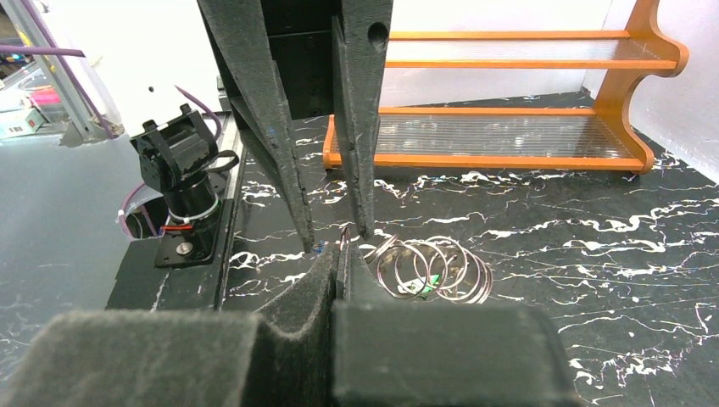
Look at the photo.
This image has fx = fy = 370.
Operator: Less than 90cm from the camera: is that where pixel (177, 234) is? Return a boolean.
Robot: true
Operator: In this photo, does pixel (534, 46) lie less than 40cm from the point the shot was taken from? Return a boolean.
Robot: false
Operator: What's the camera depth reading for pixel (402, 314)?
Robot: 3.4cm
